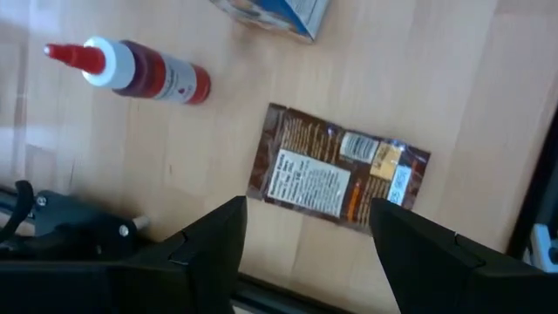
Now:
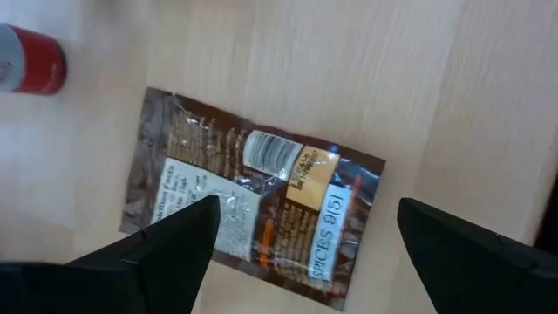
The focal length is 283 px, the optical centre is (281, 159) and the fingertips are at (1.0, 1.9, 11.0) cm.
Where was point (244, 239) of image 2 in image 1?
[337, 200]
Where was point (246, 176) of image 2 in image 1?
[340, 161]
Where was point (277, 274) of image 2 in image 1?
[359, 221]
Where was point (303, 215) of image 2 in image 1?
[381, 183]
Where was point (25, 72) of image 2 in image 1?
[195, 92]
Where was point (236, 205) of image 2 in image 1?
[332, 179]
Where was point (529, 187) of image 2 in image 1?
[517, 170]
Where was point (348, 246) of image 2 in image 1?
[408, 201]
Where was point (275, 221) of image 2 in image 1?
[361, 188]
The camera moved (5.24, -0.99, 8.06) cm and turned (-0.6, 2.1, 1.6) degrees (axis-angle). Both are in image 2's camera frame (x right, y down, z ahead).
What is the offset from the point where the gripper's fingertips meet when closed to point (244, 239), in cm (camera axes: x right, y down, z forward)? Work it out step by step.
Match in image 1: (337, 200)
Lens distortion: small
Without the rotation = (337, 200) rotated by (0.6, -2.1, -1.6) degrees = (327, 195)
Parallax in x = 327 − 244 = 83 px
Pixels from centre = 327 − 281 = 46 px
Depth = (focal length × move right − pixels from centre × move ahead) ÷ parallax = (283 × 5.24 − 46 × 8.06) ÷ 83 = (1482.92 − 370.76) ÷ 83 = 1112.16 ÷ 83 = 13.4 cm
Right of the camera = (x − centre x) × depth ÷ focal length = (244 − 281) × 13.4 ÷ 283 = -1.8 cm
Down from the camera = (y − centre y) × depth ÷ focal length = (239 − 159) × 13.4 ÷ 283 = 3.8 cm
Offset = (right, down, depth) − fingertips = (-1.8, 3.8, 13.4) − (1.0, 1.9, 11.0) = (-2.8, 1.9, 2.4) cm
Would the fingertips close on that exact spot? no
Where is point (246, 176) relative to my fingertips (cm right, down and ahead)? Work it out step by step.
Match in image 1: (340, 161)
Lens distortion: small
Without the rotation = (340, 161) rotated by (0.6, -2.1, -1.6) degrees = (329, 157)
Parallax in x = 329 − 246 = 83 px
Pixels from centre = 329 − 281 = 48 px
Depth = (focal length × move right − pixels from centre × move ahead) ÷ parallax = (283 × 5.24 − 48 × 8.06) ÷ 83 = (1482.92 − 386.88) ÷ 83 = 1096.04 ÷ 83 = 13.2 cm
Right of the camera = (x − centre x) × depth ÷ focal length = (246 − 281) × 13.2 ÷ 283 = -1.6 cm
Down from the camera = (y − centre y) × depth ÷ focal length = (176 − 159) × 13.2 ÷ 283 = 0.8 cm
Offset = (right, down, depth) − fingertips = (-1.6, 0.8, 13.2) − (1.0, 1.9, 11.0) = (-2.6, -1.1, 2.2) cm
Would the fingertips close on that exact spot? no
